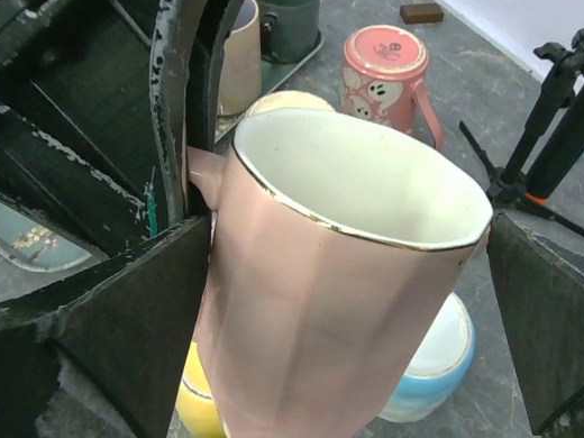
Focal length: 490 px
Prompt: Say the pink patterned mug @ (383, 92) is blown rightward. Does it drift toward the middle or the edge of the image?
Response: the edge

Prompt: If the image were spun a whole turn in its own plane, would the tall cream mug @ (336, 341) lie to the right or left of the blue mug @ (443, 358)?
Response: left

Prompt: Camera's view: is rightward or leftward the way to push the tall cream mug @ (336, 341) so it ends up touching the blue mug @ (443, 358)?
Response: rightward

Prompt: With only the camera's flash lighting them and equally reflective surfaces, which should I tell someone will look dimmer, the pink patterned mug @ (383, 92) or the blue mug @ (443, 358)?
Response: the pink patterned mug

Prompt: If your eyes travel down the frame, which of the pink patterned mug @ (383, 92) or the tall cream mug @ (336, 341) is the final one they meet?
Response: the tall cream mug

